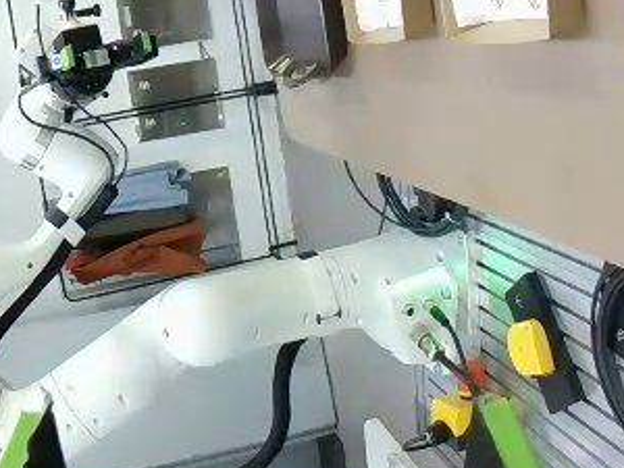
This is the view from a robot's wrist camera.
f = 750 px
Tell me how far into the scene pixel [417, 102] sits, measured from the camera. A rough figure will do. About 0.67 meters
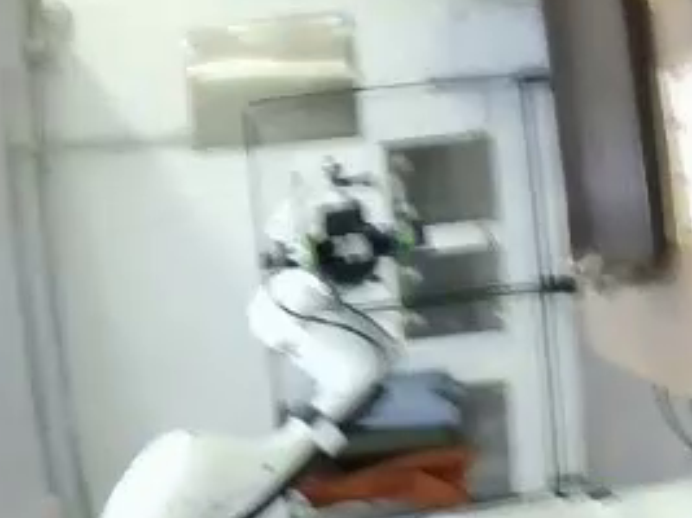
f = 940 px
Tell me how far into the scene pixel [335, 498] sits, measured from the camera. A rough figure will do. About 4.16 meters
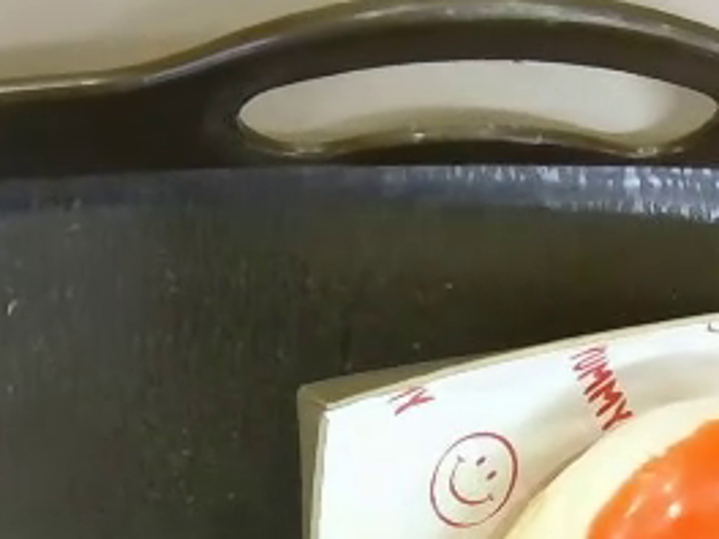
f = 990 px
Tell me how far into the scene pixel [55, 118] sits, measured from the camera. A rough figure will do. About 0.16 meters
